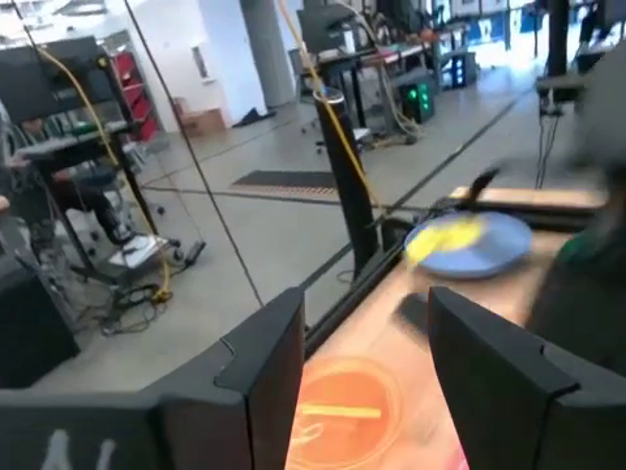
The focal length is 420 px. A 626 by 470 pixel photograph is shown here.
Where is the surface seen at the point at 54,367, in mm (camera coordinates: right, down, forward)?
(-1383, 708, 2280)

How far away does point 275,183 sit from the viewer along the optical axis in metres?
4.307

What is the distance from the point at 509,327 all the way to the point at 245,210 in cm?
380.8

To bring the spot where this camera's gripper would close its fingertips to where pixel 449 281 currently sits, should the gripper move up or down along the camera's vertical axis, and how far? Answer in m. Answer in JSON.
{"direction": "down", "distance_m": 0.051}

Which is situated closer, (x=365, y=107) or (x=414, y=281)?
(x=414, y=281)

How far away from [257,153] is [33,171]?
317.8 cm

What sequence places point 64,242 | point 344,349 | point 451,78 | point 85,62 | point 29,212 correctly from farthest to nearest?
point 451,78, point 64,242, point 29,212, point 85,62, point 344,349

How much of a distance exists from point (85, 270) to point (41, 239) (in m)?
0.355

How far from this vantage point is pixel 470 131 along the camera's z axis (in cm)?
446.5

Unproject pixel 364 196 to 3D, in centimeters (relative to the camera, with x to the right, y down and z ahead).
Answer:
(21.6, -16.1, 176.6)

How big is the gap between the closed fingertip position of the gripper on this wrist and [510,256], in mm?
583

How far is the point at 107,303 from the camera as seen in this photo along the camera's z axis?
275.6 cm

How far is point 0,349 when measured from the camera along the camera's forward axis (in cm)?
207.3

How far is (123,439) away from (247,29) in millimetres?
7624

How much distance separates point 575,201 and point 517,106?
4.806 metres

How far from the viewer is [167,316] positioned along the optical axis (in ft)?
8.239

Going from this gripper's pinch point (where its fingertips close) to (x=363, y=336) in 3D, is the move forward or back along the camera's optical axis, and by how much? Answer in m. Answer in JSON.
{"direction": "forward", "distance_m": 0.464}

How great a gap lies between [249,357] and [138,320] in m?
2.736

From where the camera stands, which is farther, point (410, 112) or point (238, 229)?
point (410, 112)

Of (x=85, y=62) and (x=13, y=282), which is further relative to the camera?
(x=85, y=62)

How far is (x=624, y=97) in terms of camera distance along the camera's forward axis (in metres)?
0.147

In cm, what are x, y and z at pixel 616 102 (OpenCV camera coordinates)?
(11.0, -4.8, 14.8)

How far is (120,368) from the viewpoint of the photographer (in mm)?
2159

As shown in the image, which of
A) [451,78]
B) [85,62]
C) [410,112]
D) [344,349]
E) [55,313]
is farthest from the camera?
[451,78]

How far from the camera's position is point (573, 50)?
1086mm

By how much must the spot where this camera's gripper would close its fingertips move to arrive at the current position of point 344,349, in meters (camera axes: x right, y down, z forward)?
(0.029, 0.131, 0.448)

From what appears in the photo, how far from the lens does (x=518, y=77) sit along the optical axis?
5932 mm
